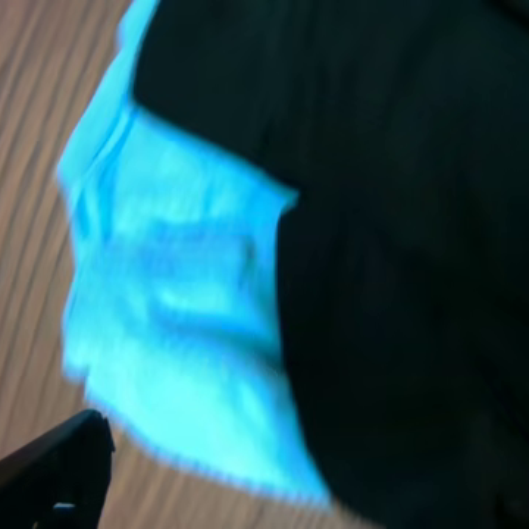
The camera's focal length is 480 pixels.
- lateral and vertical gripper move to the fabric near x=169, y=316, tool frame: left: 5.1 centimeters and down: 3.3 centimeters
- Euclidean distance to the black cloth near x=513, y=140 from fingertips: 13.4 centimeters
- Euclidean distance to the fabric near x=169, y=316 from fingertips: 11.8 centimeters
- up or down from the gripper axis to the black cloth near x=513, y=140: up
